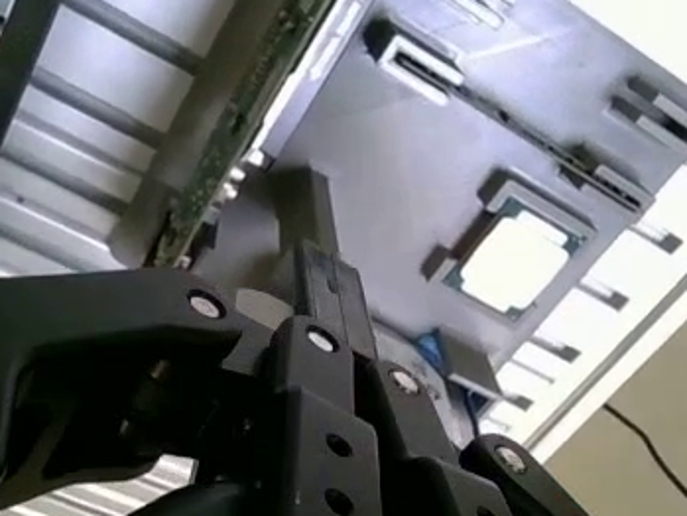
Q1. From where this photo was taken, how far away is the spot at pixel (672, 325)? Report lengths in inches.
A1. 17.2 in

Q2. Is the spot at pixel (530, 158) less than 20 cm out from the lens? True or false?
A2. False

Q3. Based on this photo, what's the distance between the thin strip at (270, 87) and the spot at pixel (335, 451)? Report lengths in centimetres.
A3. 20.5 cm

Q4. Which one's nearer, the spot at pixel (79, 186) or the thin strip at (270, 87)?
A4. The thin strip at (270, 87)

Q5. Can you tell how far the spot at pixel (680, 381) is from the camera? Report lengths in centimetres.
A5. 160.2 cm

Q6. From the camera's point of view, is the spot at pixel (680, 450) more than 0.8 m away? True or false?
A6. True

